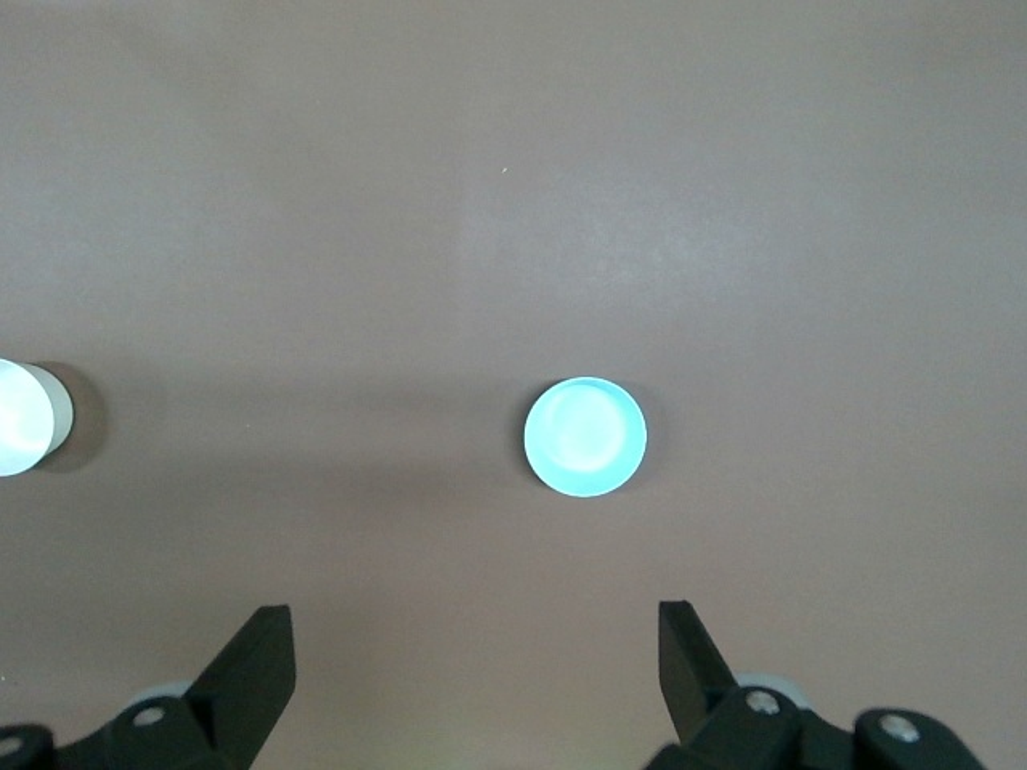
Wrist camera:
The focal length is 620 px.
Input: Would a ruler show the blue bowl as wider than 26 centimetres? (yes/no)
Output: no
